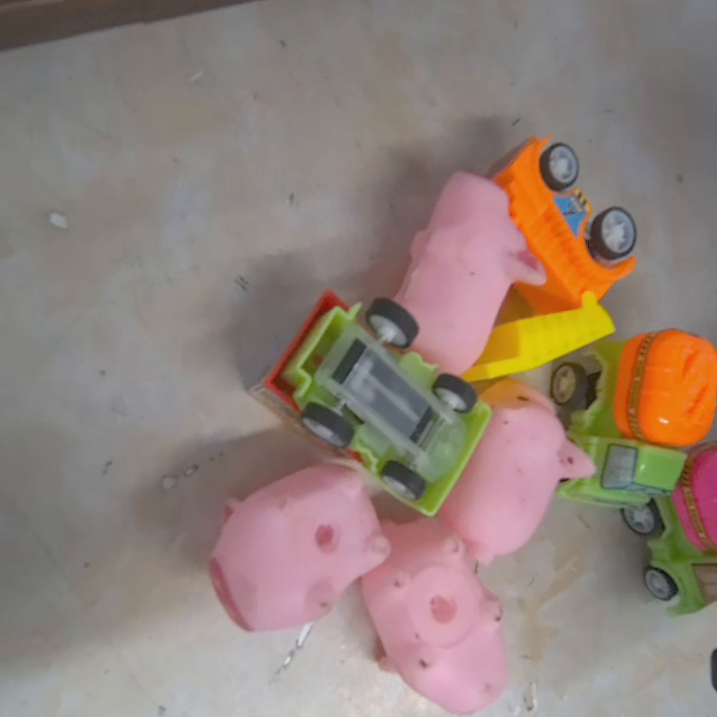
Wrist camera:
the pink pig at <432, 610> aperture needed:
3.1 cm.
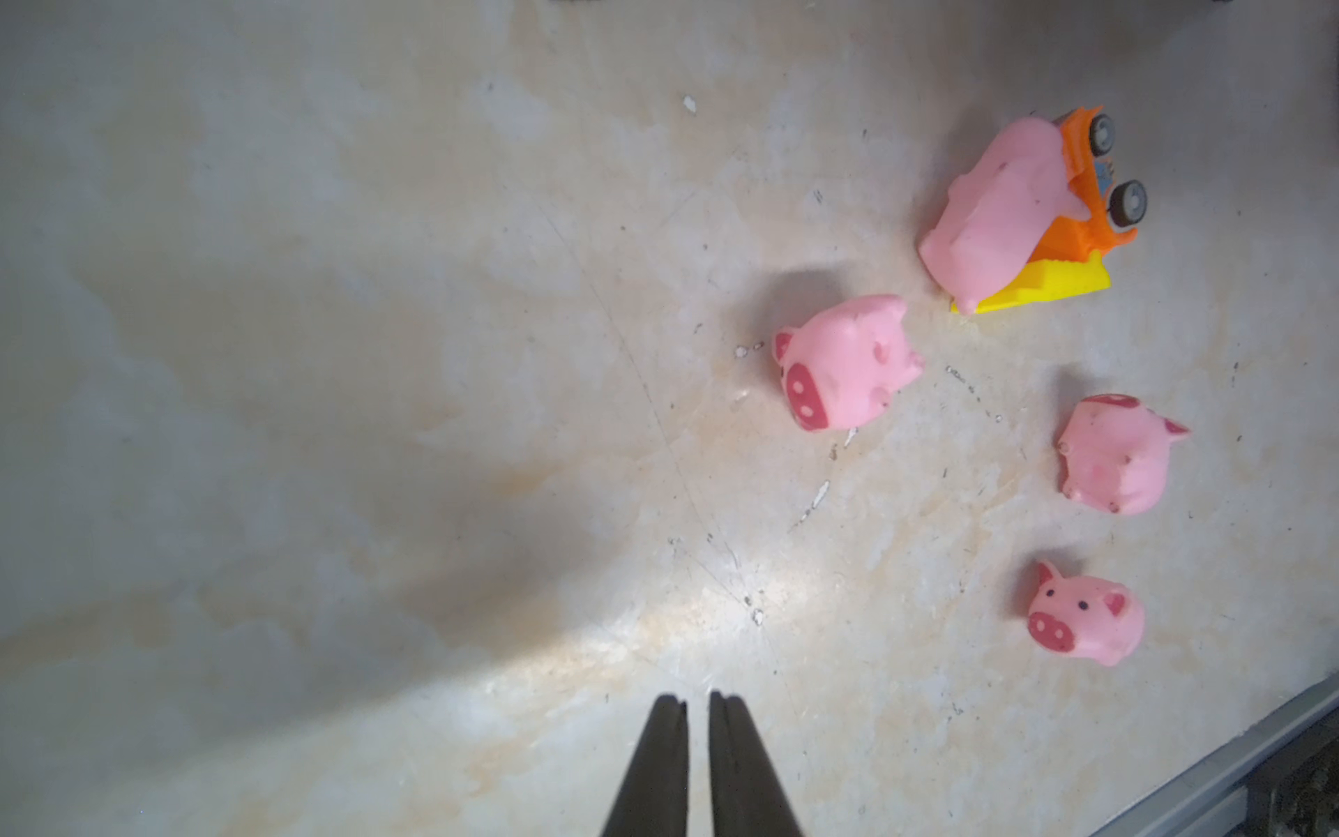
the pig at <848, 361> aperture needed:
3.8 cm.
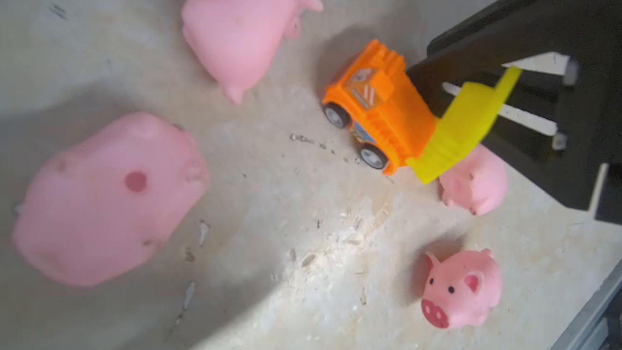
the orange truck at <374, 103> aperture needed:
2.7 cm.
